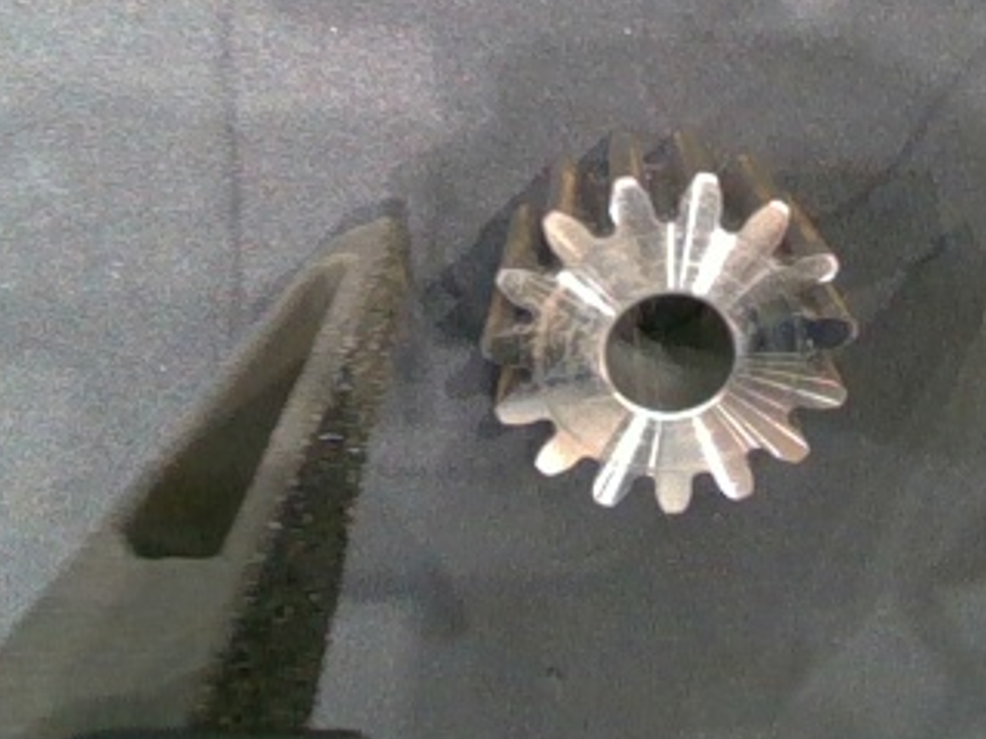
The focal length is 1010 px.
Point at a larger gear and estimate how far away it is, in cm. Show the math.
Pixel: (672, 323)
Opposite edges: (493, 306), (844, 341)
Size in the image = √((844 − 493)² + (341 − 306)²) = 353 px
True size ≈ 3.9 cm
Depth = focal length × true size ÷ size in the image = 1010 × 3.9 ÷ 353 = 11.2 cm
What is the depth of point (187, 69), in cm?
12.5
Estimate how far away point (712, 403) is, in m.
0.113
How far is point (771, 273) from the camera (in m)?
0.107
